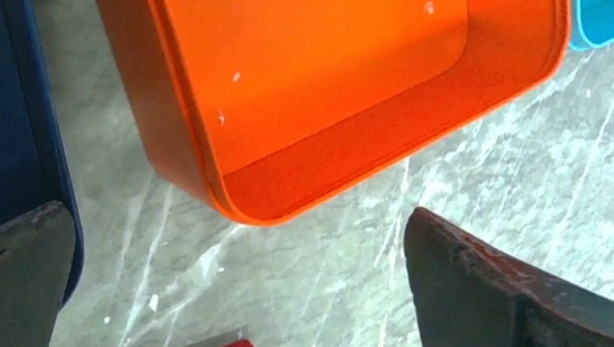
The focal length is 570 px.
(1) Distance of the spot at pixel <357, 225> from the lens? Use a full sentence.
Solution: The spot at pixel <357, 225> has a depth from the camera of 0.293 meters.
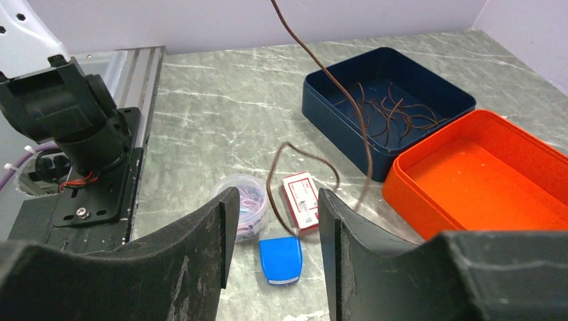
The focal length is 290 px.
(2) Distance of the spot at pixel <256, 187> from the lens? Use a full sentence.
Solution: The spot at pixel <256, 187> has a depth from the camera of 0.304 meters.
